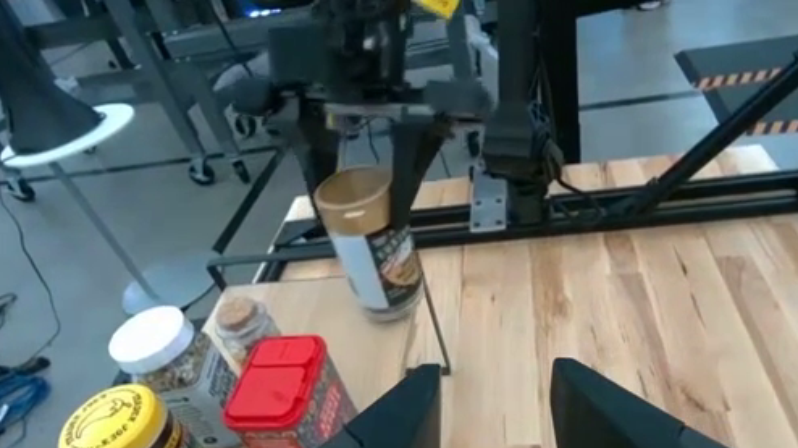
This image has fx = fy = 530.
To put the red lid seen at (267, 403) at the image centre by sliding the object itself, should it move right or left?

Right

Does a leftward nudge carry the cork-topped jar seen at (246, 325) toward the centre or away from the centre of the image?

Away from the centre

